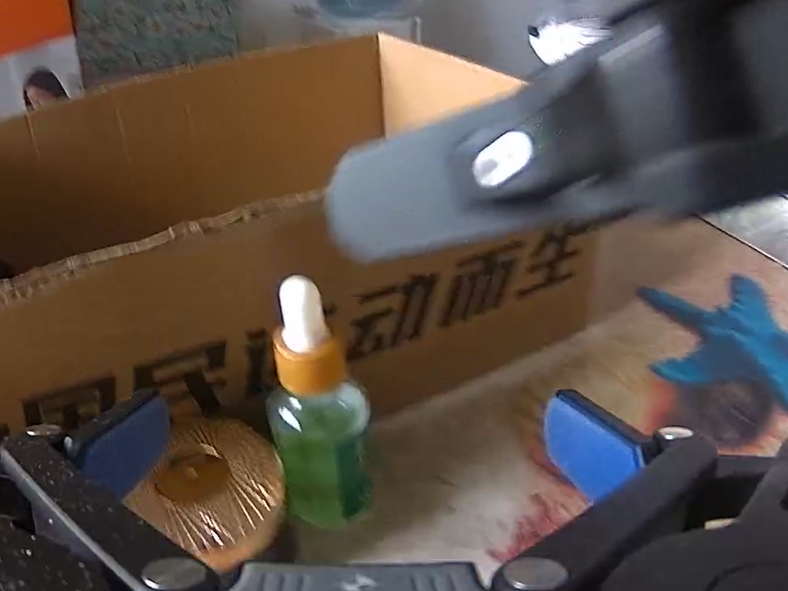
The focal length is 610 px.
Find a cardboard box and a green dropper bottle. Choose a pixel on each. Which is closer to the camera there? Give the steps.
Cardboard box: pixel (186, 186), depth ≈ 40.2 cm
Green dropper bottle: pixel (318, 431), depth ≈ 19.1 cm
Comparison: 19.1 < 40.2
Closer to the camera: green dropper bottle
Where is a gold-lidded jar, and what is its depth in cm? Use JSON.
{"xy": [209, 479], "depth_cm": 18.5}
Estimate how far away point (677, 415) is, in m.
0.25
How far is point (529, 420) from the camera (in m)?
0.26
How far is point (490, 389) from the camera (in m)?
0.28
